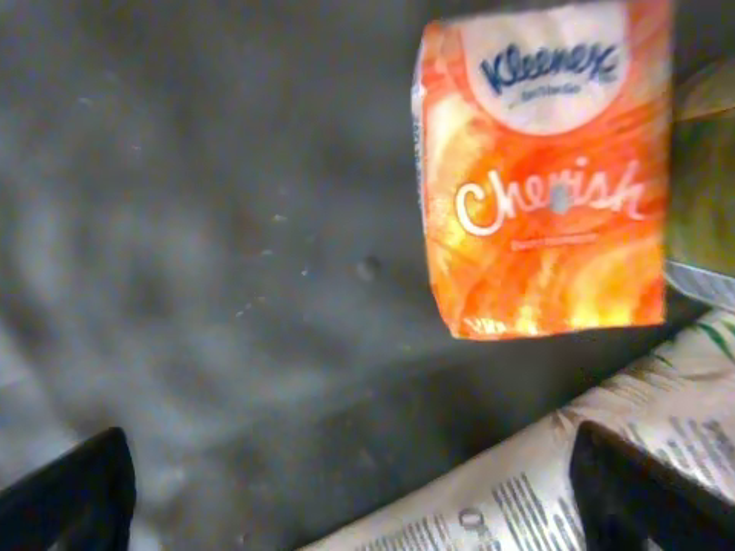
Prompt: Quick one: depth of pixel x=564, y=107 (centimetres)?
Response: It's 10.9 cm away.

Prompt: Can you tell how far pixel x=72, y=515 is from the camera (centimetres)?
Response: 7.4 cm, roughly.

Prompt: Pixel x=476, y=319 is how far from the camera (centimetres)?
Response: 11.7 cm, roughly.

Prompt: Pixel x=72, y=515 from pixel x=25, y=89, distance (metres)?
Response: 0.112 m or so.

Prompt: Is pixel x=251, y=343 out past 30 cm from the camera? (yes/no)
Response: no

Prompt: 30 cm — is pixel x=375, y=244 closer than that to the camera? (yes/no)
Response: yes

